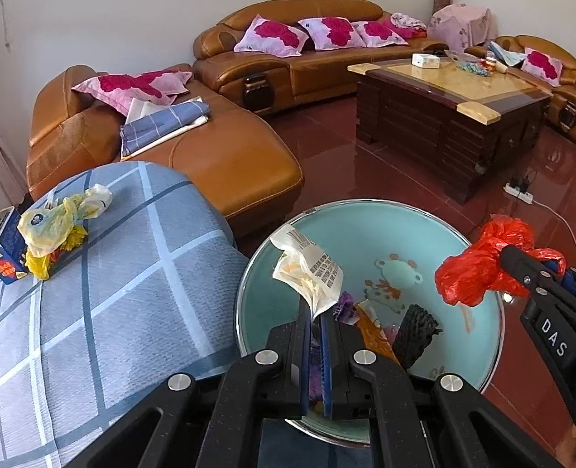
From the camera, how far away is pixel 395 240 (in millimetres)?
289

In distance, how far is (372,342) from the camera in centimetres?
30.8

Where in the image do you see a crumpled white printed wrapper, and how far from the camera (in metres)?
(308,269), 0.111 metres

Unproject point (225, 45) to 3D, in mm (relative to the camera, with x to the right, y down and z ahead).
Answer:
(-510, -1435, 1751)

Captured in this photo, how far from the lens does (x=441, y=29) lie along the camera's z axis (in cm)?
238.2

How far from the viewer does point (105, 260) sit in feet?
0.826

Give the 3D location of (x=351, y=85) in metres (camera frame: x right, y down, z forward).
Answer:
(0.461, -1.126, 1.872)

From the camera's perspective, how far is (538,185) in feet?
3.482

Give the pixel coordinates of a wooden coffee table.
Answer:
[449, 117]

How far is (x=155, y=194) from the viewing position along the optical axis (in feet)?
1.001

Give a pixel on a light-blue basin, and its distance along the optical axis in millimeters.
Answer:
(404, 226), 270 millimeters

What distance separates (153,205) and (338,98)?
2.015 metres

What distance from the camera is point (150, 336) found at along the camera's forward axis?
18.3 centimetres

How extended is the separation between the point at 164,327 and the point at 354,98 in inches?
84.99

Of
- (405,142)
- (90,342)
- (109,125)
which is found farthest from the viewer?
(405,142)

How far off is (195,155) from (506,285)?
85.4 centimetres

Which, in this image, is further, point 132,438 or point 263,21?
point 263,21

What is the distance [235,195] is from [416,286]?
0.574 metres

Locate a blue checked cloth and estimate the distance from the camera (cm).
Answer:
(86, 299), 22.3 cm

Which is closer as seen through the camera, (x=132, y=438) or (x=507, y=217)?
(x=132, y=438)

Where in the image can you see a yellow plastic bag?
(50, 226)

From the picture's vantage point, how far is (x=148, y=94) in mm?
1160
